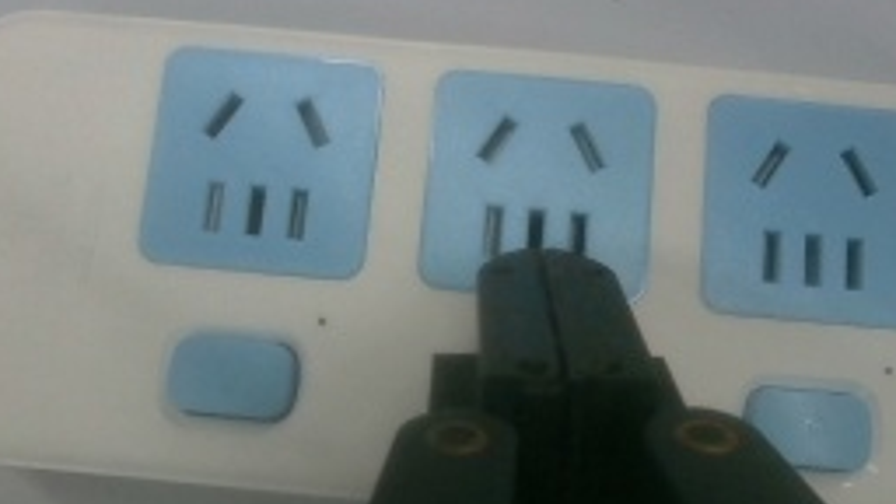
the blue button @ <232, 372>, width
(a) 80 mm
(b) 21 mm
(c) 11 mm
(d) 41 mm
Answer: c
